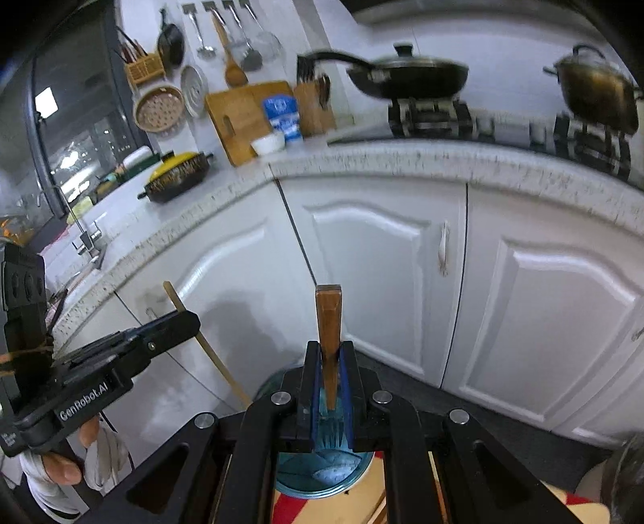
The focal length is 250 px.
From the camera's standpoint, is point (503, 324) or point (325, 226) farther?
point (325, 226)

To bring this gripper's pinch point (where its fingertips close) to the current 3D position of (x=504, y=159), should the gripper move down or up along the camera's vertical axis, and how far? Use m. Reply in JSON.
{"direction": "up", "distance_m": 0.193}

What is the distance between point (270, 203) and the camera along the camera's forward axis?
589 mm

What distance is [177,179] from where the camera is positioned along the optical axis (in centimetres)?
63.1

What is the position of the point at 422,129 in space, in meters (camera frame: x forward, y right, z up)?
(0.412, 0.204, 0.326)

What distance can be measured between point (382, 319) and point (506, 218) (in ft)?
1.483

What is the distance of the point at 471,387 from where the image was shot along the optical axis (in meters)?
0.584

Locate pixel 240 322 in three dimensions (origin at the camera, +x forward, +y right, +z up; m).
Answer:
(0.623, -0.222, -0.094)

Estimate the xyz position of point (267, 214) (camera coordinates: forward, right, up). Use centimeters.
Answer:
(59.4, -14.3, 18.0)

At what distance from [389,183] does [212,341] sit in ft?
1.752

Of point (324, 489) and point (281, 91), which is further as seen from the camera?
point (281, 91)

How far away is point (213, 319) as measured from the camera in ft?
1.839

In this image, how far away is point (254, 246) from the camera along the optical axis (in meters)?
0.596

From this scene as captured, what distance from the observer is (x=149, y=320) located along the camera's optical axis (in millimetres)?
433

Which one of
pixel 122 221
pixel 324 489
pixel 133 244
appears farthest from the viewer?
pixel 122 221

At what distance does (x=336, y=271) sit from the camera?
0.680 metres

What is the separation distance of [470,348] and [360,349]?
44.5 centimetres

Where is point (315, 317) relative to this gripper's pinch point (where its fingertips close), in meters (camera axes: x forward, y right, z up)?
(0.723, -0.031, -0.069)

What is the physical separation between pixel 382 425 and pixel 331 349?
0.049m

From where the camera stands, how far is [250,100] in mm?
651

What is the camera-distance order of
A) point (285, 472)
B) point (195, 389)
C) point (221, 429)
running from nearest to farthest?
1. point (221, 429)
2. point (285, 472)
3. point (195, 389)

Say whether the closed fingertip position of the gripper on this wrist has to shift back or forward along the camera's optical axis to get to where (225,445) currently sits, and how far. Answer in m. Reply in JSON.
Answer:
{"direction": "back", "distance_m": 0.067}

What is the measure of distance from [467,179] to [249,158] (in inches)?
26.67

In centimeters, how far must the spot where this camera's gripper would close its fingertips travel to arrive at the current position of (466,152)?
30.9

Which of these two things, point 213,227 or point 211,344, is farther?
point 211,344

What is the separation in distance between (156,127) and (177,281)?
70.4cm

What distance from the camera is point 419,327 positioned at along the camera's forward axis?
585 mm
